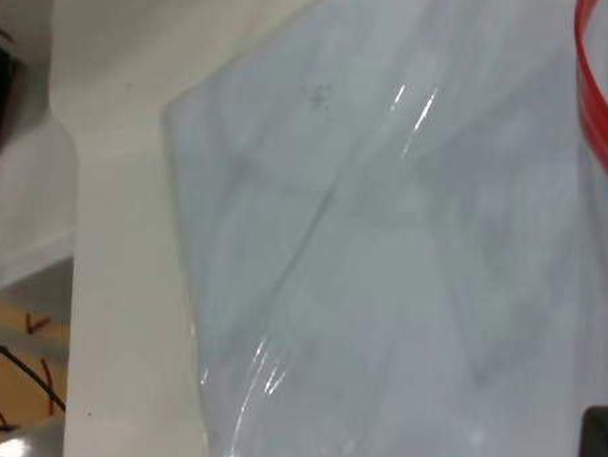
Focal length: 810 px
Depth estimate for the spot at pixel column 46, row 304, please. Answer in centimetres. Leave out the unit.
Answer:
115.4
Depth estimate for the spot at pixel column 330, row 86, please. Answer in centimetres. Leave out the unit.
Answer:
34.3
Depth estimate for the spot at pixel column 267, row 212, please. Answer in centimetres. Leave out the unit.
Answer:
33.5
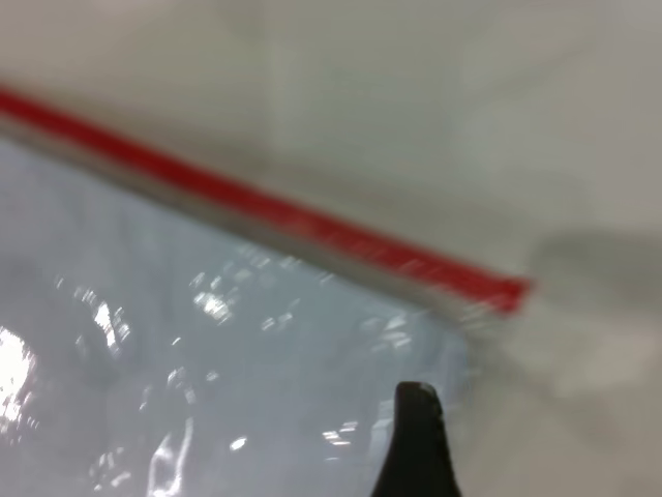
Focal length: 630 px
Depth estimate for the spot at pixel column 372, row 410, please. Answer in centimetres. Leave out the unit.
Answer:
20.7
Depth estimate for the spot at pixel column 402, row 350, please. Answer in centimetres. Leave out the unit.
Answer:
20.4
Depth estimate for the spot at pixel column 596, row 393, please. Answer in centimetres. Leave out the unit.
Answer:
18.8
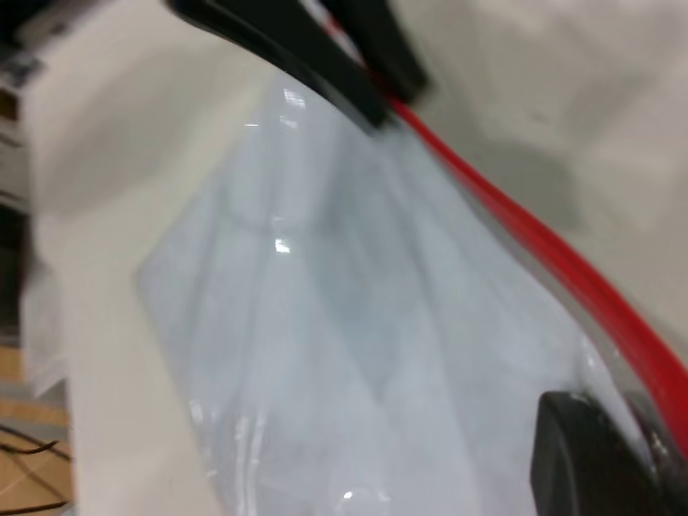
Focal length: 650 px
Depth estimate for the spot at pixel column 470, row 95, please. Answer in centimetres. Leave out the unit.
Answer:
28.8
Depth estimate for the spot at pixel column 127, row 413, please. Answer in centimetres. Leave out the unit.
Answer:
36.8
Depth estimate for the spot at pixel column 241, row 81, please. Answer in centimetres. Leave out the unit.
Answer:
40.2
